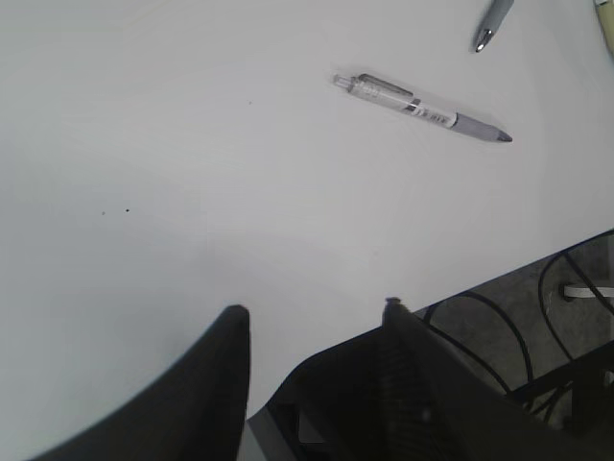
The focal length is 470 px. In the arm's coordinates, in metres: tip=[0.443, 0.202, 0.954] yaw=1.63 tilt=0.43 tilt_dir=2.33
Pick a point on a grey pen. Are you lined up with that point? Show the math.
Grey pen: pixel (366, 86)
Going straight down, the gripper lands at: (213, 237)
Gap right in the image ≈ 0.100 m
Gap up in the image ≈ 0.097 m
Image right, in the arm's axes = (cos(yaw), sin(yaw)) = (cos(1.63), sin(1.63)) = (-0.059, 0.998)
Image up, in the arm's axes = (-sin(yaw), cos(yaw)) = (-0.998, -0.059)
Move = gap right · image right + gap up · image up = 0.100 · (-0.059, 0.998) + 0.097 · (-0.998, -0.059) = (-0.103, 0.094) m
New position = tip + move = (0.443, 0.202) + (-0.103, 0.094) = (0.340, 0.296) m
Length of the move = √((-0.103)² + 0.094²) = 0.139 m
Lined up (within 0.02 m)? 0.139 ≥ 0.02, so no
